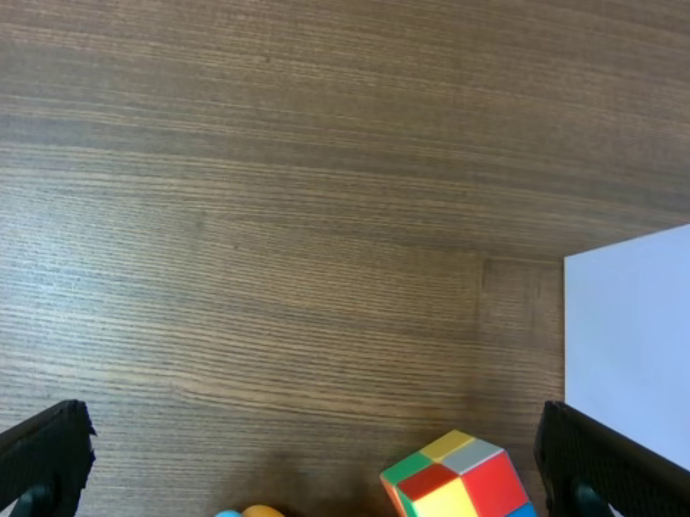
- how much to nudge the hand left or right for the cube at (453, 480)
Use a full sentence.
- The horizontal offset in the image from the tool tip to the cube at (453, 480) is 2.4 inches right.
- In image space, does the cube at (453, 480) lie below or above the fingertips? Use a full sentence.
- The cube at (453, 480) appears below the fingertips in the picture.
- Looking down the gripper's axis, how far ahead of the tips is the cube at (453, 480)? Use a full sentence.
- In the gripper's forward direction, the gap from the tips to the cube at (453, 480) measures 2.7 inches.
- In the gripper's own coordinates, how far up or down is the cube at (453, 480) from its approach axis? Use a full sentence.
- To bring the jaws onto the cube at (453, 480) vertically in the wrist view, the gripper should travel 4.1 inches down.
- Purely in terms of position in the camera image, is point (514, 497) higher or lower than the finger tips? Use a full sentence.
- Point (514, 497) is lower in the camera image.
